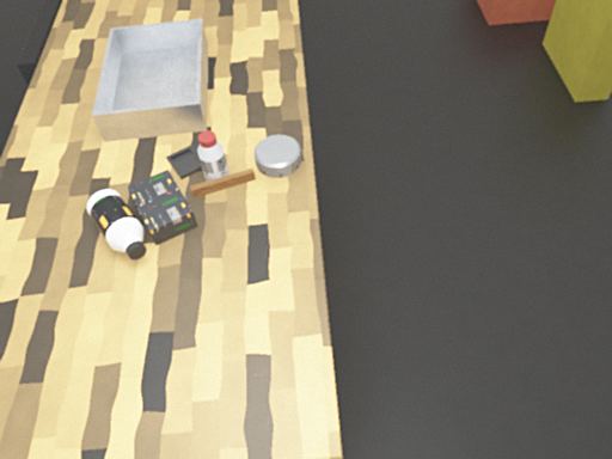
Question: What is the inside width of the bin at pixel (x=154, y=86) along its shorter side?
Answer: 188 mm.

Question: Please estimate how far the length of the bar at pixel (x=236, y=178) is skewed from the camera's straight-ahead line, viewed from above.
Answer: 74 deg.

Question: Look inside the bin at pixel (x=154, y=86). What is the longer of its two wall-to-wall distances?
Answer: 279 mm.

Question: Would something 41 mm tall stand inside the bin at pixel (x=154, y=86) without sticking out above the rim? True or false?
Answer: True.

